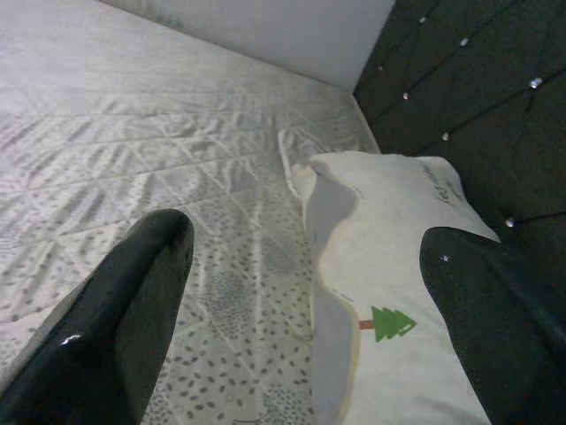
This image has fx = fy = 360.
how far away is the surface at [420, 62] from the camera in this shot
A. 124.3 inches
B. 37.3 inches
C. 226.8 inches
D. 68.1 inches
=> B.
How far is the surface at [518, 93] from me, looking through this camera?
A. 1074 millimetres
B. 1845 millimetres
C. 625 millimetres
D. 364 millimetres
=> C.
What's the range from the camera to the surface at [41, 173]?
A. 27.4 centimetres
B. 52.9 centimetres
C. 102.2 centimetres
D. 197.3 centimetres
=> B.
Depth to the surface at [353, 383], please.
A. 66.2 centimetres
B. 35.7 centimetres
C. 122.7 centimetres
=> B.
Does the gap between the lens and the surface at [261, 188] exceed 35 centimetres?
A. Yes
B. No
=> A.
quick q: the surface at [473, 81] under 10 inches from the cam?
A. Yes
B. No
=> B.
